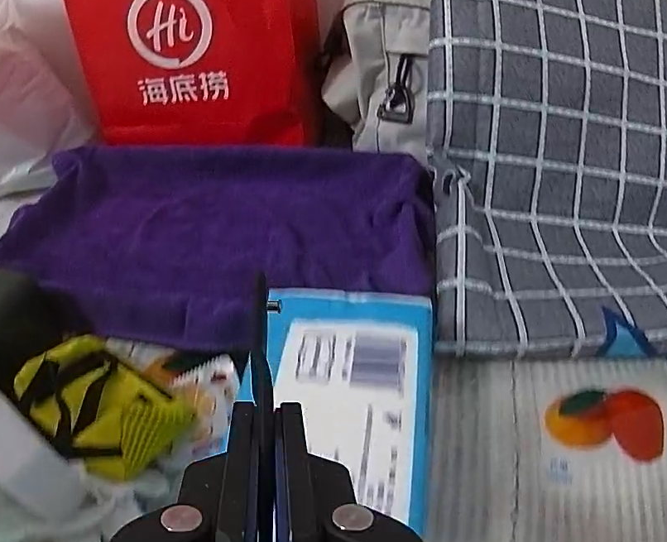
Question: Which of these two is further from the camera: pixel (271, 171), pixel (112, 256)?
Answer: pixel (271, 171)

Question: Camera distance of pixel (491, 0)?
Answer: 14 in

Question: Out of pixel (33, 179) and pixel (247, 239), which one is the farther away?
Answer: pixel (33, 179)

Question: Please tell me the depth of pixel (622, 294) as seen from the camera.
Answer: 12 in

